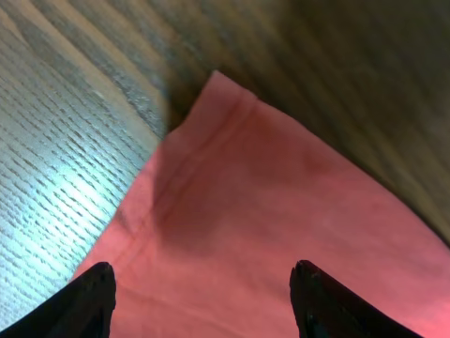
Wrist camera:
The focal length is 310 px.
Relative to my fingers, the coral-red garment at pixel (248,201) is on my right.
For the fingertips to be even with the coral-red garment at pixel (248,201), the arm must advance 1.8 inches.
